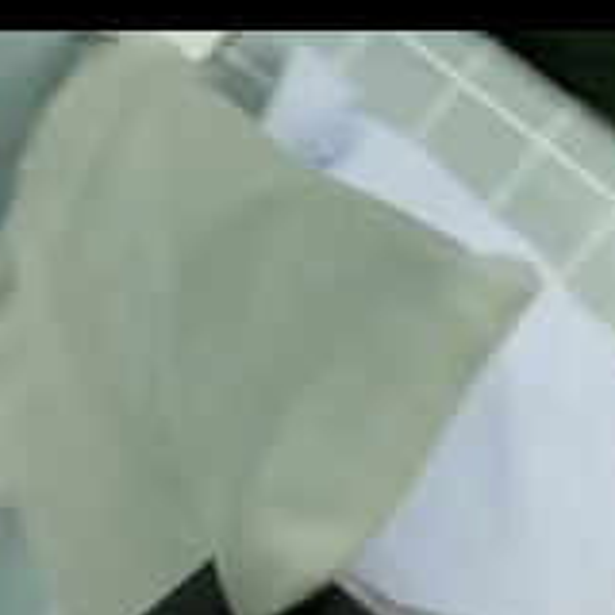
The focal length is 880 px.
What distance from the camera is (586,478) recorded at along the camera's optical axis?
0.392 m

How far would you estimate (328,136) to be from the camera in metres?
0.431

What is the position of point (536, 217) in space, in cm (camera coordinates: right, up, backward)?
(11.4, 4.5, -46.0)

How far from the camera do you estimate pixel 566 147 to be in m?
0.460

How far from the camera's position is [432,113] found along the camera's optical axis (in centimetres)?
45.4

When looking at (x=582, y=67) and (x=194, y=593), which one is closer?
(x=194, y=593)

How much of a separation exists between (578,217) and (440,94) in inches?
3.67

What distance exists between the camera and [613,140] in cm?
46.1

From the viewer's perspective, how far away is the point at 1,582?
43.6 cm

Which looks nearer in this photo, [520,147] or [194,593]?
[194,593]

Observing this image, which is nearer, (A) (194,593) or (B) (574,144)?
(A) (194,593)

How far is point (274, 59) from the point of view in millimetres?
445

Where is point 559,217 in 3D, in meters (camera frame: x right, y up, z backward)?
(0.126, 0.045, -0.461)

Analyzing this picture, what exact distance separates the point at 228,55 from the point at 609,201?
203mm

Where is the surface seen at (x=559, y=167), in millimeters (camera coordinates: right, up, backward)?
(125, 69, -460)

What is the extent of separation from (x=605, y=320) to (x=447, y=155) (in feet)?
0.384

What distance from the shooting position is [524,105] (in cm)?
45.7

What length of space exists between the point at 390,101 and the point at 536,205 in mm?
90

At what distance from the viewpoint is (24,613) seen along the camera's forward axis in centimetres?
43.7
